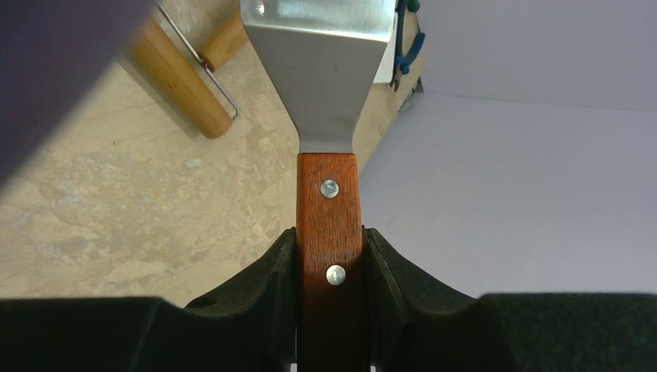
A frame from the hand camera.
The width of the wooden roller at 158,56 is 2.8 centimetres.
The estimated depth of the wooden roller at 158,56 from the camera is 23.7 centimetres.
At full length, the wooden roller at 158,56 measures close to 9.4 centimetres.
